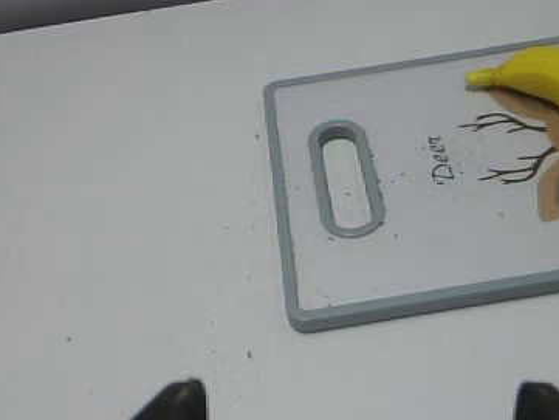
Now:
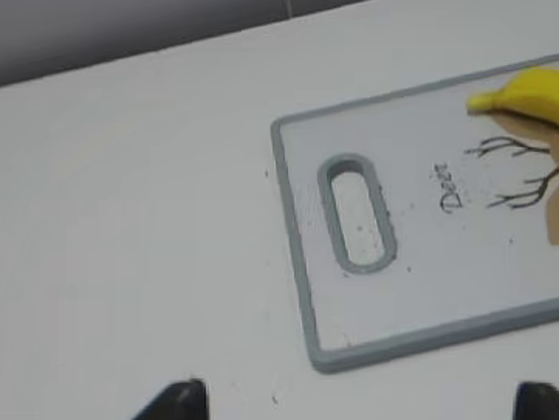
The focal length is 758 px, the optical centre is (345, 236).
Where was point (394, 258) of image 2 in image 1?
[381, 224]
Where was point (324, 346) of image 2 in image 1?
[304, 306]
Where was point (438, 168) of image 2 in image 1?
[432, 140]
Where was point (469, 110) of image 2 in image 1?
[468, 85]
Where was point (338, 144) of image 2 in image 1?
[331, 111]
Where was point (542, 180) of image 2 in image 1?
[537, 158]
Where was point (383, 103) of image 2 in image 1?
[380, 73]
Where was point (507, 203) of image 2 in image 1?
[499, 178]
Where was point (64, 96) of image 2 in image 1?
[54, 47]
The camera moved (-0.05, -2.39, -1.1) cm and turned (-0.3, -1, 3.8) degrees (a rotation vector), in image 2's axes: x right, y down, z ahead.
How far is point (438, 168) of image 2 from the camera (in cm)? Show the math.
Match in image 1: (432, 140)
Lens distortion: small
With the camera's turn undone = (432, 140) rotated by (0.3, 1, -3.8) degrees = (439, 130)
Disparity in y = 130 - 168 = -38 px
Pixels from centre = 130 - 236 = -106 px
Depth = (focal length · move down - pixels from centre · move ahead) / disparity = (758 · (-2.39) - (-106) · (-1.1)) / (-38) = (-1811.62 - 116.6) / (-38) = -1928.22 / (-38) = 50.7 cm
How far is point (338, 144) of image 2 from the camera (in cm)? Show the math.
Match in image 1: (331, 111)
Lens distortion: small
With the camera's turn undone = (331, 111) rotated by (0.3, 1, -3.8) degrees = (336, 108)
Disparity in y = 108 - 144 = -36 px
Pixels from centre = 108 - 236 = -128 px
Depth = (focal length · move down - pixels from centre · move ahead) / disparity = (758 · (-2.39) - (-128) · (-1.1)) / (-36) = (-1811.62 - 140.8) / (-36) = -1952.42 / (-36) = 54.2 cm
